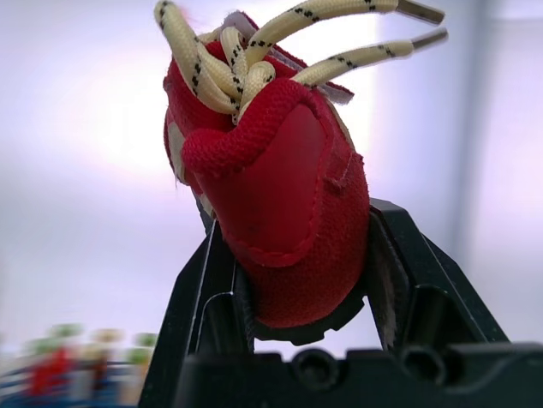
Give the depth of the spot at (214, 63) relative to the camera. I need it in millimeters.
Approximately 68 mm.
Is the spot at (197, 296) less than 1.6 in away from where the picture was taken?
No.
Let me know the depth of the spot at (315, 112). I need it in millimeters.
Approximately 69 mm.
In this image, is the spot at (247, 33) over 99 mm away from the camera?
No.
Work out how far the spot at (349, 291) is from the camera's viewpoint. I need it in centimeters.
Approximately 8.2 cm.
